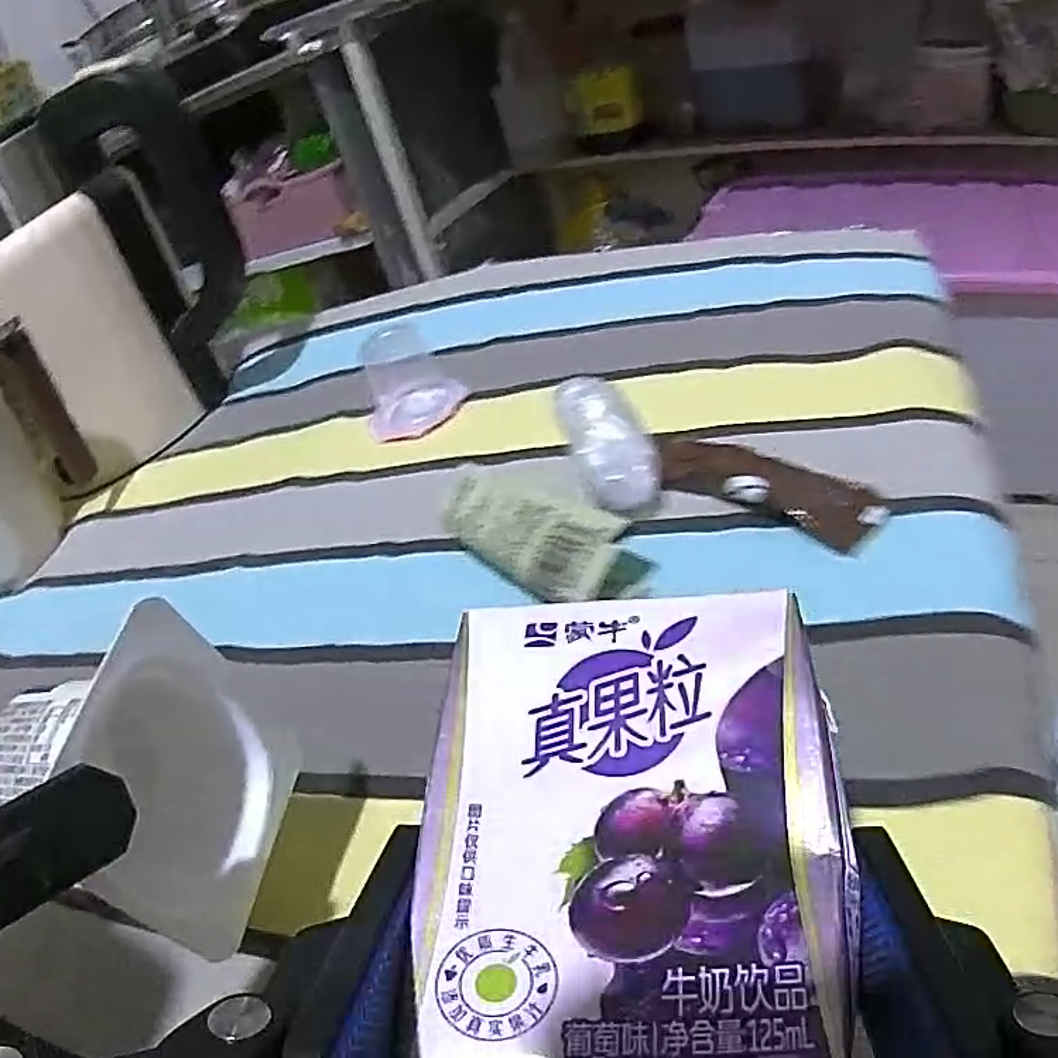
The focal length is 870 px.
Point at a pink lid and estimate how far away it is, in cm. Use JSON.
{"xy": [995, 233], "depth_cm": 83.3}
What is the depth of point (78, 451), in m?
0.380
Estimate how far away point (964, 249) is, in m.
0.818
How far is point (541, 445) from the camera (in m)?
0.338
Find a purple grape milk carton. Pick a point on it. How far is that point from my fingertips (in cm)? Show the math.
Where the fingertips would meet: at (639, 871), depth ≈ 12.9 cm
Purple grape milk carton: at (634, 896), depth ≈ 9.8 cm
Ahead = object depth − fingertip depth = 9.8 − 12.9 = -3.1 cm
Right of the fingertips ≈ -0.1 cm
Down from the fingertips ≈ -0.6 cm
Straight-line distance = √(ahead² + right² + down²) = √((-3.1)² + (-0.1)² + (-0.6)²) = 3.2 cm
